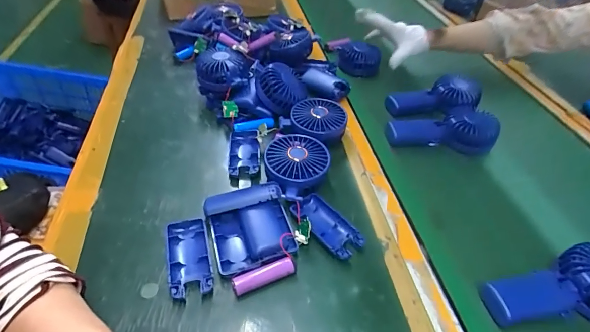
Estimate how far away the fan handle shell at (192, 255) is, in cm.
37.3
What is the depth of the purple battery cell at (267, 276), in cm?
36.1
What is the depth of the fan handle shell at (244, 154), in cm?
49.8
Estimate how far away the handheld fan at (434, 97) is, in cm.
62.1
